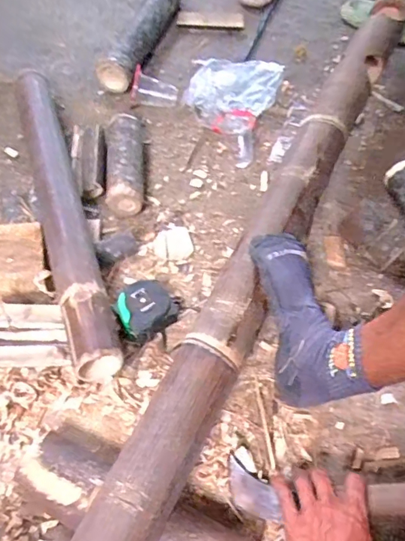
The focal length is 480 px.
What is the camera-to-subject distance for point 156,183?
0.841m

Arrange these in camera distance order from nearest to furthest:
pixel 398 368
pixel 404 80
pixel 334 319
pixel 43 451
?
pixel 398 368 → pixel 43 451 → pixel 334 319 → pixel 404 80

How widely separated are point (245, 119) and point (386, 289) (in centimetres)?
39.1

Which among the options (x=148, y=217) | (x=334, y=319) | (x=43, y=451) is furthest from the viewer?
(x=148, y=217)

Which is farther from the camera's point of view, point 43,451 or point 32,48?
point 32,48

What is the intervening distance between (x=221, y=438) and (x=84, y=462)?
171 millimetres

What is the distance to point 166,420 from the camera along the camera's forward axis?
505 millimetres

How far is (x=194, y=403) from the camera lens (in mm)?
521

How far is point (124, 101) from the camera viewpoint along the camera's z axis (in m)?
0.932

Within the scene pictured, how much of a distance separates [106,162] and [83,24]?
0.441 meters

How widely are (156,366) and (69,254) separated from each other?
0.192 meters

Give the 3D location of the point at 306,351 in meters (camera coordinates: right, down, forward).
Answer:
(0.124, 0.097, 0.568)

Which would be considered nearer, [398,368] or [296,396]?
[398,368]

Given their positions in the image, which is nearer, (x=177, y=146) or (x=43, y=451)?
(x=43, y=451)

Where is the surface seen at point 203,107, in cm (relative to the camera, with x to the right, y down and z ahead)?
(0.2, -30.6, 91.3)

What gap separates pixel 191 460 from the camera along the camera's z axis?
502 mm

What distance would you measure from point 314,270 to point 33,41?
2.523ft

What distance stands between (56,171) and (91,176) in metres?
0.077

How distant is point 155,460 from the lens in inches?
19.07

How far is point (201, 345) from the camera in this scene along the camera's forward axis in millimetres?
549

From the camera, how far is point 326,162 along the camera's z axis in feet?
2.297

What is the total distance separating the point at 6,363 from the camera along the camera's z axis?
2.091ft

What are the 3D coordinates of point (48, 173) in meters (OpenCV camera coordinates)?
(-0.233, -0.148, 0.733)
